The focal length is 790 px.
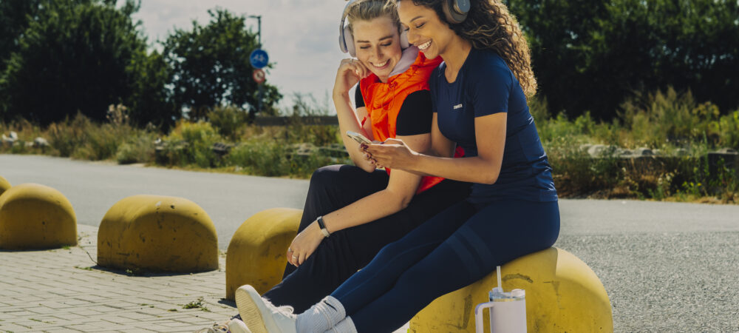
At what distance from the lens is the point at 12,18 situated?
180ft

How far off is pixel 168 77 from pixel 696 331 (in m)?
36.0

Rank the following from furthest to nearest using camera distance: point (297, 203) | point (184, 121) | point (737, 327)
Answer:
point (184, 121) > point (297, 203) > point (737, 327)

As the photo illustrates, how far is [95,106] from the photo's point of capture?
138ft

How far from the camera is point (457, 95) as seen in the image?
10.3 ft

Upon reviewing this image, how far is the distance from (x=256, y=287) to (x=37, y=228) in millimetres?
3355

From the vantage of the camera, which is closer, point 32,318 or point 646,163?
point 32,318

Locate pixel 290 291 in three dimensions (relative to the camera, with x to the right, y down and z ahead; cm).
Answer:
(-34, 53, 336)

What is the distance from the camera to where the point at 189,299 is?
521cm

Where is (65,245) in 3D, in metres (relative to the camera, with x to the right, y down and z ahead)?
(-2.92, 0.76, 7.57)

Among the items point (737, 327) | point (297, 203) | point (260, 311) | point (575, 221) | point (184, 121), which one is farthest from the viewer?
point (184, 121)

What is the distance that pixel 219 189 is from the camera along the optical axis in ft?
47.1

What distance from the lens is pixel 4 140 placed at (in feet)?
105

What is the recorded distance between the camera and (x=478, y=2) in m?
3.22

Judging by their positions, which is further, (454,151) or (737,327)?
(737,327)

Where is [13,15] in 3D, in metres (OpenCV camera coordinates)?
(-24.74, -10.46, 54.78)

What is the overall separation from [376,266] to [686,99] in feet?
51.2

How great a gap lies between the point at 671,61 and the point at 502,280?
93.8ft

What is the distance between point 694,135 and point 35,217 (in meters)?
11.3

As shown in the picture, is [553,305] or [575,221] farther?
[575,221]

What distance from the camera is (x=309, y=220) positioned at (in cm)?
359

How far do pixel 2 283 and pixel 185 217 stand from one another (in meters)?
1.38

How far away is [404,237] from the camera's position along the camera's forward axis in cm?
317
